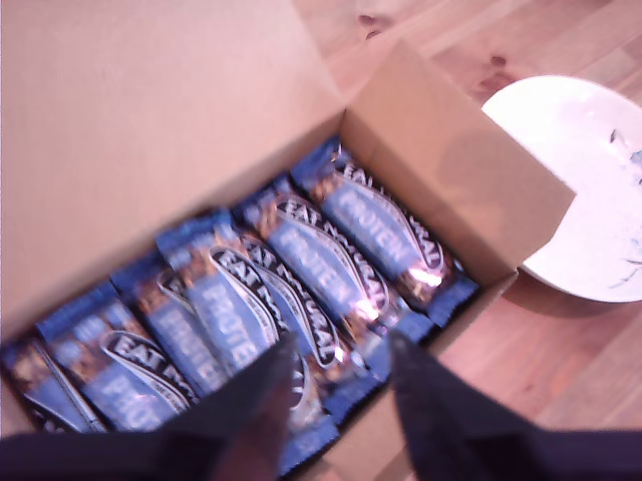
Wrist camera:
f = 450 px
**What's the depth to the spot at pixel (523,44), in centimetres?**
Roughly 44.1 cm from the viewpoint.

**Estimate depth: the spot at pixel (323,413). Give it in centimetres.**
Its depth is about 23.3 cm.

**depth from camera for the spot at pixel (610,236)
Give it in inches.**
The spot at pixel (610,236) sits about 14.3 in away.

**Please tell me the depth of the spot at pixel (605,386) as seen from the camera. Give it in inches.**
The depth is 12.9 in.

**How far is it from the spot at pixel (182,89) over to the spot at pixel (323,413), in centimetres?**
My estimate is 18.0 cm.

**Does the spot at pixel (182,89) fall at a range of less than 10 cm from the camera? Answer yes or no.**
no

